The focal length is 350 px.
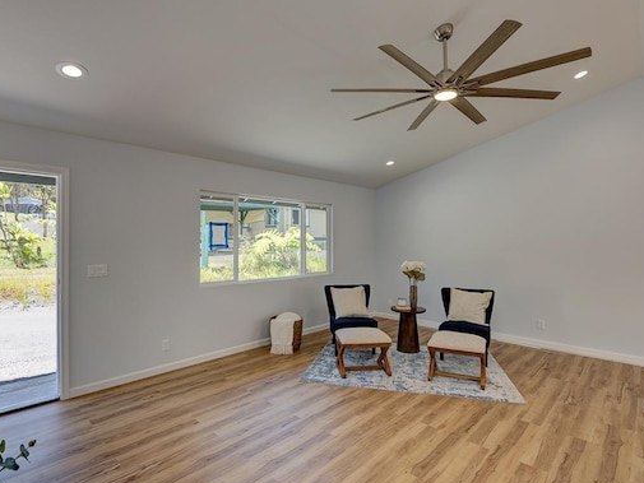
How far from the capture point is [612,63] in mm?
3654

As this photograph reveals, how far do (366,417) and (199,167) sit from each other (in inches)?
126

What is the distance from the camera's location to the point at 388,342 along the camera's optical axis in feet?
12.4

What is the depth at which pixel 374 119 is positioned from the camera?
3848 mm

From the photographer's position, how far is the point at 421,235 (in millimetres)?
6066

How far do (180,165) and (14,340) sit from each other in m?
2.86

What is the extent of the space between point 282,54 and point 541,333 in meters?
4.81

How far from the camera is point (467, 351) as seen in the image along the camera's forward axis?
3527 mm

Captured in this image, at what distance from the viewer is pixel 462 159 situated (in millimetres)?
5583

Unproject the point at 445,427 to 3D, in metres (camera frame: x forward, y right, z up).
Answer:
(2.75, 0.97, -1.46)

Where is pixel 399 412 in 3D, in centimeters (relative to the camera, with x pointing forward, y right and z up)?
(300, 66, -146)

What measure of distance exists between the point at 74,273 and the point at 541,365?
511 cm

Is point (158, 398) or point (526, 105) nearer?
point (158, 398)

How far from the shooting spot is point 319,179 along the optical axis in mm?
5625

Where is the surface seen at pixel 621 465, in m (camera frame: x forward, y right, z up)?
(2.32, 1.96, -1.47)

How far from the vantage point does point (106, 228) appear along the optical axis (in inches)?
133

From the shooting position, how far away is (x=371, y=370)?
3.88 meters

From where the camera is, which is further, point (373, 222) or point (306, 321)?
point (373, 222)

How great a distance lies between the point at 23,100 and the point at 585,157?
5972 mm

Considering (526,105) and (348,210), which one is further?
(348,210)

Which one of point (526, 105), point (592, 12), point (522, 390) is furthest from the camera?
point (526, 105)

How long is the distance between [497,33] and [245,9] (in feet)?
4.83

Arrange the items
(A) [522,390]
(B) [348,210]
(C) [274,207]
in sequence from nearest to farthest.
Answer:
(A) [522,390] → (C) [274,207] → (B) [348,210]
